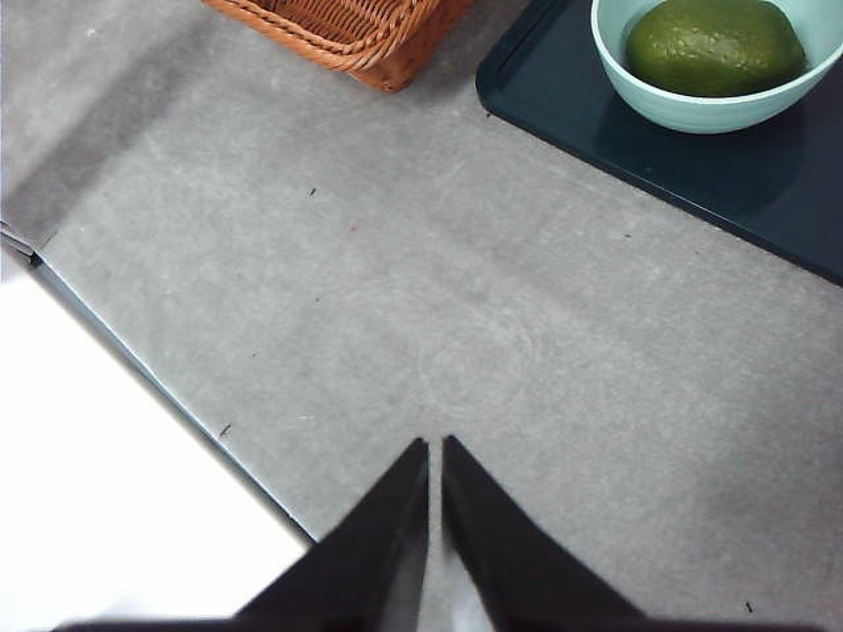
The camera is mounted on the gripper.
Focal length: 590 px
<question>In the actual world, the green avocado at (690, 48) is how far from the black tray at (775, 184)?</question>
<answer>Around 0.081 m.</answer>
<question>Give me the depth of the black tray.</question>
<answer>Around 0.301 m.</answer>
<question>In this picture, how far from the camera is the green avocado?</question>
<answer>Around 0.285 m.</answer>
